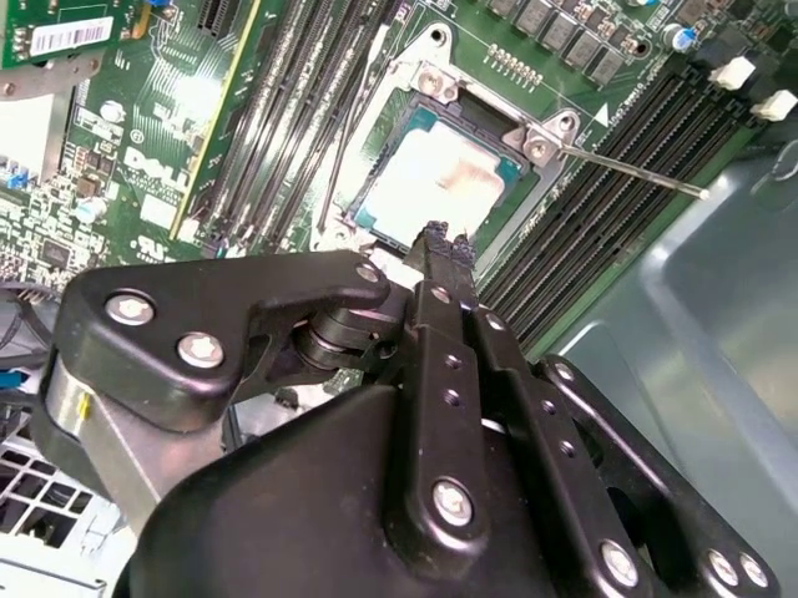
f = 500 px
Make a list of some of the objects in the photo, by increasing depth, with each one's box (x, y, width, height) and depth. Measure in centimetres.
1. green expansion card: [0, 0, 798, 351]; 17.2 cm
2. black RAM slot: [481, 59, 277, 291]; 17.7 cm

